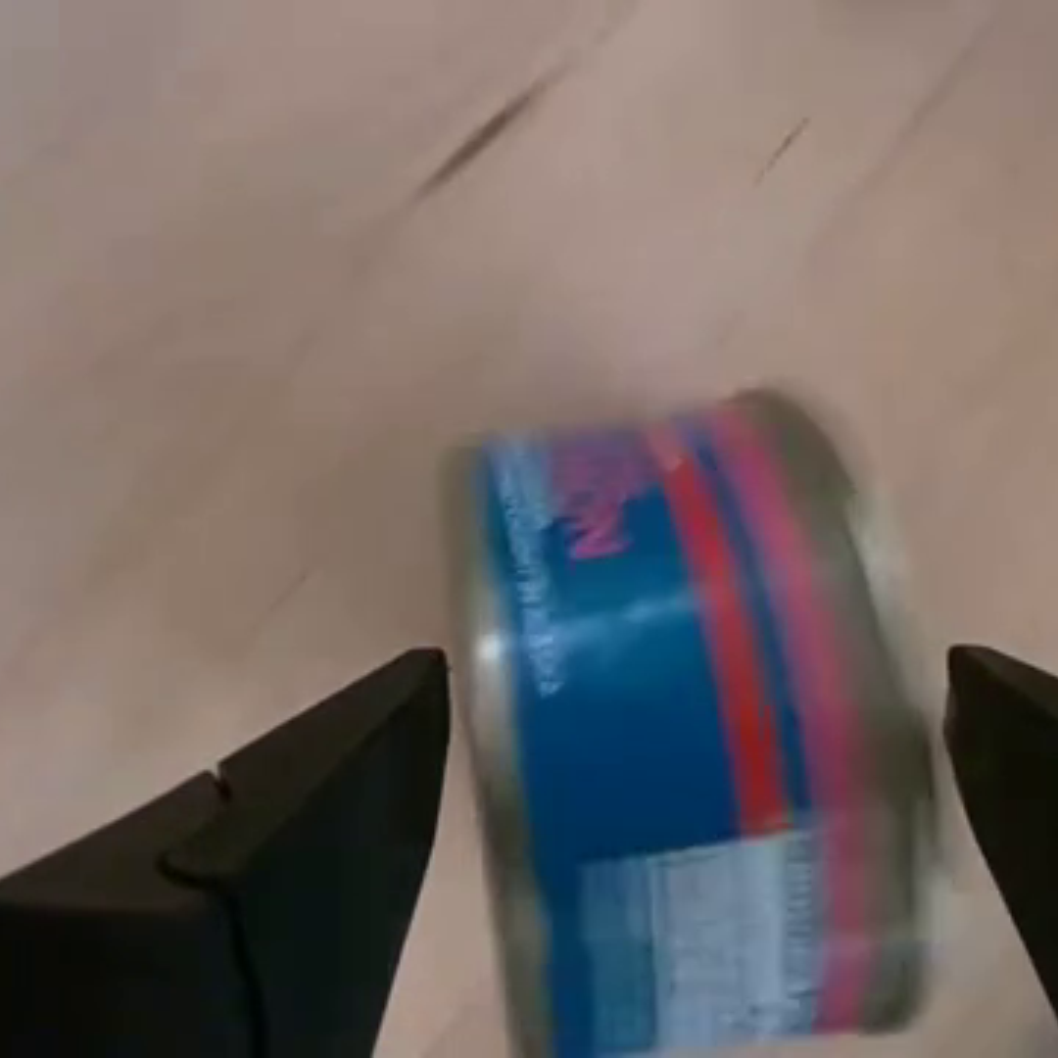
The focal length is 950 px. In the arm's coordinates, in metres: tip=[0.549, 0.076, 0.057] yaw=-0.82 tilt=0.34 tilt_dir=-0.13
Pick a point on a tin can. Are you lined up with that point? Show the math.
Tin can: pixel (683, 733)
Spot straight below the gripper: (710, 689)
Error right in the picture ≈ -0.006 m
Error up in the picture ≈ -0.002 m
Picture right, in the arm's axes = (cos(yaw), sin(yaw)) = (cos(-0.82), sin(-0.82)) = (0.682, -0.731)
Picture up, in the arm's axes = (-sin(yaw), cos(yaw)) = (0.731, 0.682)
Move = error right * picture right + error up * picture up = -0.006 * (0.682, -0.731) + (-0.002) * (0.731, 0.682) = (-0.006, 0.003) m
New position = tip + move = (0.549, 0.076) + (-0.006, 0.003) = (0.543, 0.079) m
Distance to move = sqrt((-0.006)^2 + 0.003^2) = 0.007 m
Lined up (within 0.02 m)? 0.007 < 0.02, so yes
